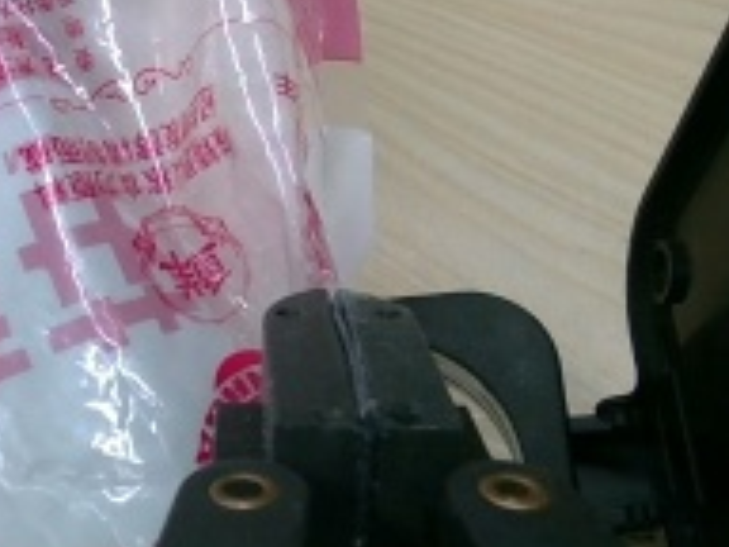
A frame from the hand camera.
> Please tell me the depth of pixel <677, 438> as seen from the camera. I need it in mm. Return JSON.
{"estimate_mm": 134}
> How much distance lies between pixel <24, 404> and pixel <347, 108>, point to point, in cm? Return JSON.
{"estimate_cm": 20.7}
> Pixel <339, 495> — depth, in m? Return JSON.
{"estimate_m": 0.081}
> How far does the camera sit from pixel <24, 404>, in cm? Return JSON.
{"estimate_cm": 12.9}
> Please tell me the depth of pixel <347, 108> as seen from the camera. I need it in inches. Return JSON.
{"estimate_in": 12.3}
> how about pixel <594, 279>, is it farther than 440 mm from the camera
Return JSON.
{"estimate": false}
